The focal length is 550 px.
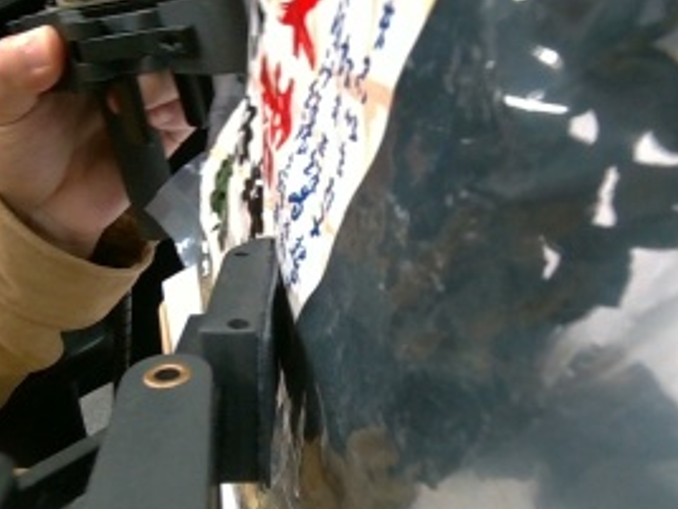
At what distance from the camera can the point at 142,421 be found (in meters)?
0.068

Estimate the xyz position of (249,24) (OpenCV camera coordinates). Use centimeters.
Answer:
(-2.6, -6.8, 15.8)

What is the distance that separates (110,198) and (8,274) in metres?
0.077

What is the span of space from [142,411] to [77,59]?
0.178m

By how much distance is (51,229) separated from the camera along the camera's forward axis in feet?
0.947

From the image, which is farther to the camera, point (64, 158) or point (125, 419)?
point (64, 158)

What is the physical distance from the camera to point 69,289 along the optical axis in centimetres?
31.0

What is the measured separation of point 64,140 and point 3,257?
8.5cm

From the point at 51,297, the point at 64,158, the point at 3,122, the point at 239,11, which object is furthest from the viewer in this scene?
the point at 51,297

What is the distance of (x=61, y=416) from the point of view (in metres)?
0.477

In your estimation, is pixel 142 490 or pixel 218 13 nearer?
pixel 142 490

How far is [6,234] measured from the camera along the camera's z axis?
0.930 feet

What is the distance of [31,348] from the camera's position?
34.0 cm

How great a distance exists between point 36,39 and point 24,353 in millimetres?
221

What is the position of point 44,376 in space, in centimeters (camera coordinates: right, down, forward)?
(-24.9, 10.3, 45.0)

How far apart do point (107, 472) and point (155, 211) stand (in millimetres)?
229

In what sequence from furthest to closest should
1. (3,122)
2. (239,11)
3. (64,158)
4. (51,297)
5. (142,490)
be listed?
(51,297) > (64,158) > (3,122) > (239,11) > (142,490)

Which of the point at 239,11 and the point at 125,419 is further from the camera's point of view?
the point at 239,11

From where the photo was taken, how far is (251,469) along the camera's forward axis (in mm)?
90

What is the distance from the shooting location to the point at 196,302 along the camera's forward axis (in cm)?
49.4

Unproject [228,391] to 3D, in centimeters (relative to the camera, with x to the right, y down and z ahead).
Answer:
(-1.8, 2.2, 8.7)

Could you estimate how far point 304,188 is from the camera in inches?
4.29

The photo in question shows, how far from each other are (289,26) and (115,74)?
105mm
